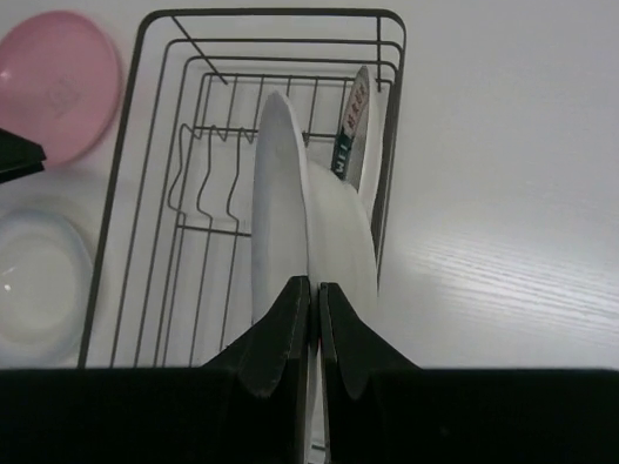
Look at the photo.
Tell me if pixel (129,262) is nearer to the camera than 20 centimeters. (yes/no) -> no
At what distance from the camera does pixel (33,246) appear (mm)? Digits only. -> 559
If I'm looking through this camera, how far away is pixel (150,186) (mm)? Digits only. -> 534
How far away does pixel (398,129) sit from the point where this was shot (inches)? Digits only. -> 18.4
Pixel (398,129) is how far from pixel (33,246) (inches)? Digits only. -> 17.7
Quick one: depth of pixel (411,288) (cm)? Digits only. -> 44.9
